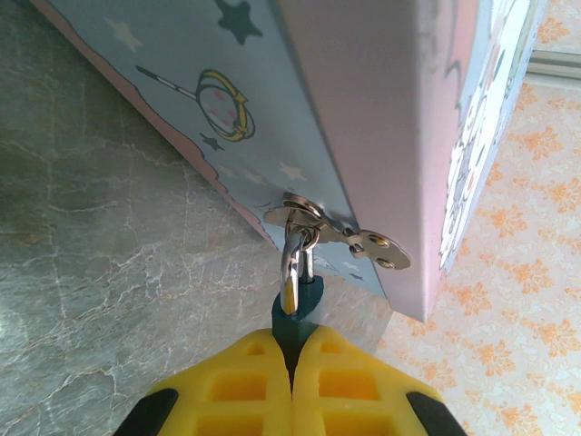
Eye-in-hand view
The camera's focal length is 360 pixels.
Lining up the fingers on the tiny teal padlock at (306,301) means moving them 0.4 cm to the right and 1.6 cm up.
